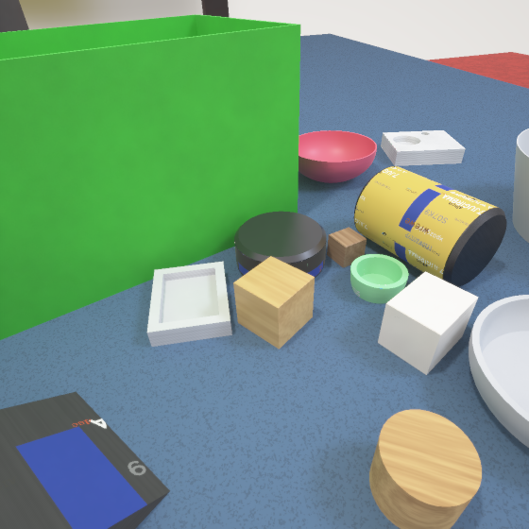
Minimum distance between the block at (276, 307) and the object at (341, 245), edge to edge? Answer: 7.0cm
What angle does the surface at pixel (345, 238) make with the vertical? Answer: 89 deg
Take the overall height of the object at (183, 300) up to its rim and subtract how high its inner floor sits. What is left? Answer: 0.8cm
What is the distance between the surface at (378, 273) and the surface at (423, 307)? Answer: 9.3cm
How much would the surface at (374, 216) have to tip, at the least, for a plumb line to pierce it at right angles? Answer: 79 deg
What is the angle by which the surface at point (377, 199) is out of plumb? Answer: 34 deg
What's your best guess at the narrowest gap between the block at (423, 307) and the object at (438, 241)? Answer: 2.2cm
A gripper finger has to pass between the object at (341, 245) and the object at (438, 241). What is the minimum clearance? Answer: 0.8cm
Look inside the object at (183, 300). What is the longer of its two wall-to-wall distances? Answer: 6.1cm
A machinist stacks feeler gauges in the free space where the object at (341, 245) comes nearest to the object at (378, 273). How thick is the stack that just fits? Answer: 1.3cm
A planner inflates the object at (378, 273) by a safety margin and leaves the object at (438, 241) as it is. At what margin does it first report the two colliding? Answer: 0.7cm
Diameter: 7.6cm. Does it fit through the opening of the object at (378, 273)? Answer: no
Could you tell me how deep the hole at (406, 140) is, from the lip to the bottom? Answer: 0.9cm
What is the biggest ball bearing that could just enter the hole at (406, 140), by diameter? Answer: 3.9cm
